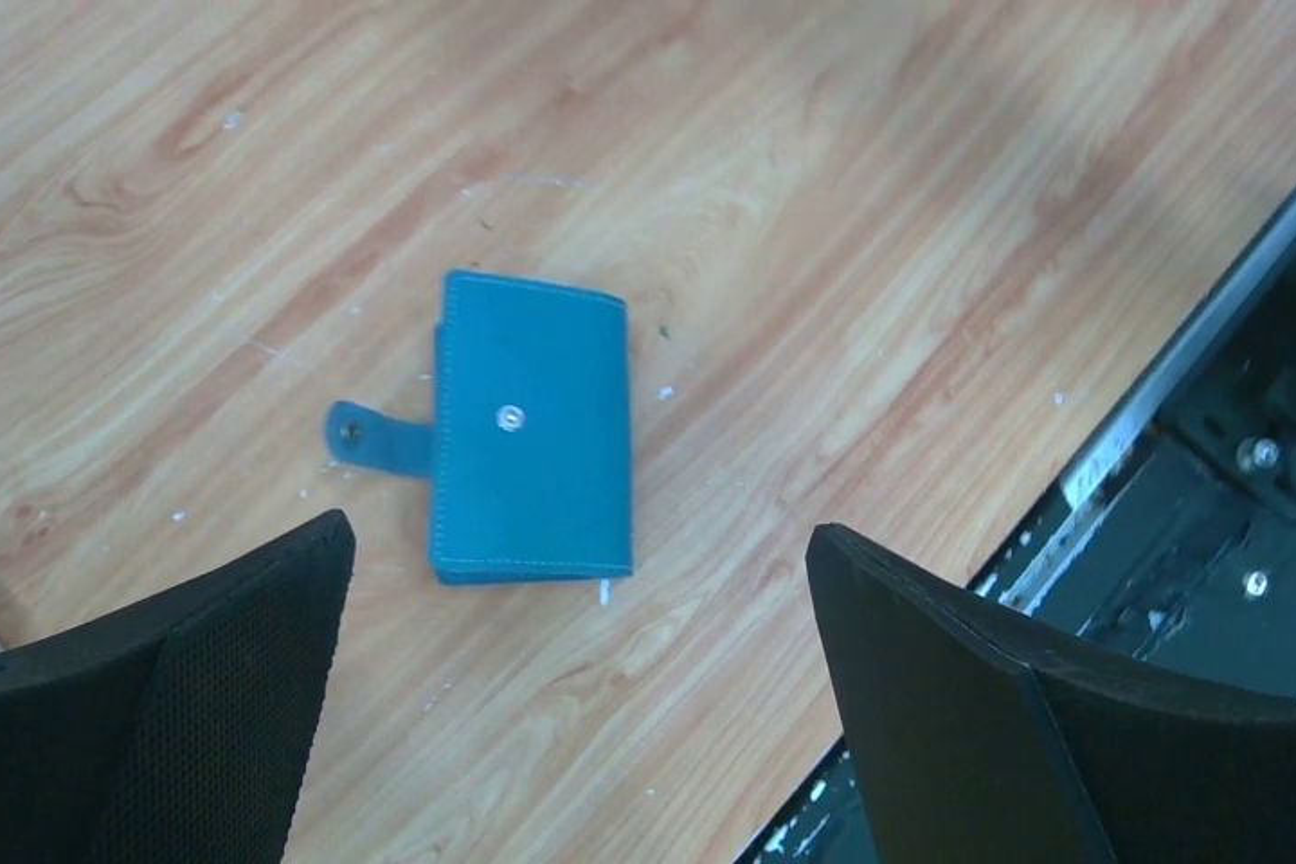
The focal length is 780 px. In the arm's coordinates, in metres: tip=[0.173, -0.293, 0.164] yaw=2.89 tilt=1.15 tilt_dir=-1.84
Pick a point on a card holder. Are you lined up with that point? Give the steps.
Card holder: at (521, 450)
Spot straight below the gripper: (566, 596)
Offset right in the image ≈ -0.018 m
Offset up in the image ≈ 0.045 m
Image right, in the arm's axes = (cos(yaw), sin(yaw)) = (cos(2.89), sin(2.89)) = (-0.969, 0.249)
Image up, in the arm's axes = (-sin(yaw), cos(yaw)) = (-0.249, -0.969)
Move = offset right * image right + offset up * image up = -0.018 * (-0.969, 0.249) + 0.045 * (-0.249, -0.969) = (0.006, -0.048) m
Target = tip + move = (0.173, -0.293) + (0.006, -0.048) = (0.179, -0.341) m
Distance to move = sqrt(0.006^2 + (-0.048)^2) = 0.048 m
Lined up (within 0.02 m)? 0.048 >= 0.02, so no
